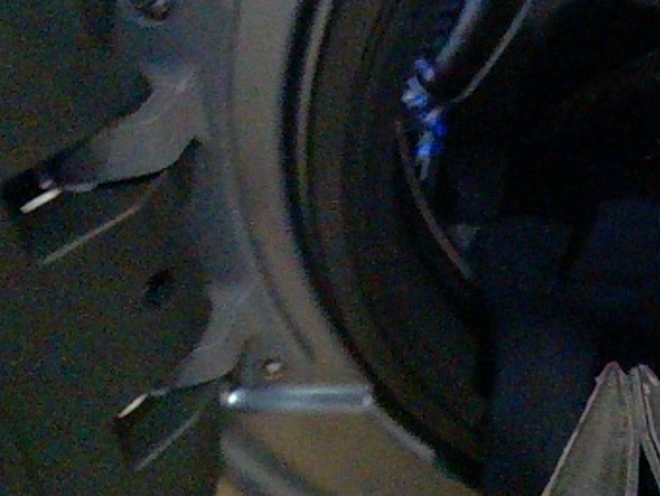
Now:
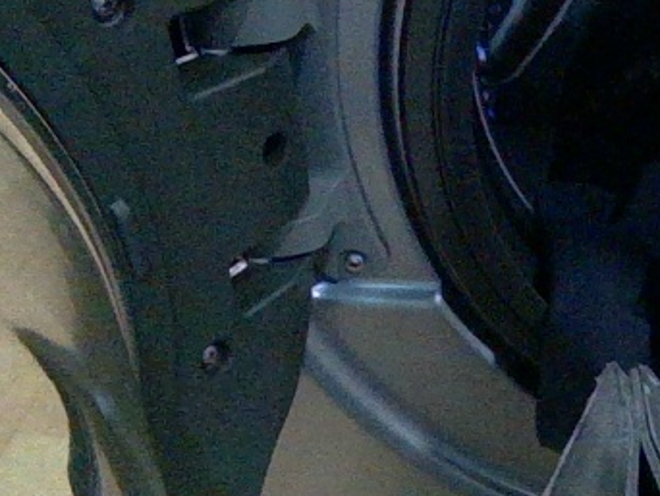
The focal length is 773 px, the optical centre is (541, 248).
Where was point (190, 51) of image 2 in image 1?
[47, 187]
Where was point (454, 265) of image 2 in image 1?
[383, 369]
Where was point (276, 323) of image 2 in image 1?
[178, 463]
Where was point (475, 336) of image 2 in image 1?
[411, 436]
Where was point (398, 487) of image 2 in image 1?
out of view
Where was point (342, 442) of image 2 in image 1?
out of view
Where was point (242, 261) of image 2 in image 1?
[134, 400]
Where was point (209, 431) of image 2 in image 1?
out of view
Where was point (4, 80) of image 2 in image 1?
out of view
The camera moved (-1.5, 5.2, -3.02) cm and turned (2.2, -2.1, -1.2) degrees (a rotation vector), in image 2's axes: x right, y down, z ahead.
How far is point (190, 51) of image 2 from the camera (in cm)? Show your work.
Match in image 1: (47, 187)
Lens distortion: small
Corrected for the turn = (47, 187) rotated by (-2.2, 2.1, 1.2) degrees = (88, 208)
Disparity in y = 208 - 51 = 157 px
Pixels from centre = 208 - 248 = -40 px
Depth = (focal length * move down - pixels from centre * move ahead) / disparity = (773 * 5.2 - (-40) * (-3.02)) / 157 = (4019.6 - 120.8) / 157 = 3898.8 / 157 = 24.8 cm
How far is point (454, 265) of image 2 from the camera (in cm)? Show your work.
Match in image 1: (383, 369)
Lens distortion: small
Corrected for the turn = (383, 369) rotated by (-2.2, 2.1, 1.2) degrees = (409, 396)
Disparity in y = 396 - 265 = 131 px
Pixels from centre = 396 - 248 = 148 px
Depth = (focal length * move down - pixels from centre * move ahead) / disparity = (773 * 5.2 - 148 * (-3.02)) / 131 = (4019.6 - (-446.96)) / 131 = 4466.56 / 131 = 34.1 cm
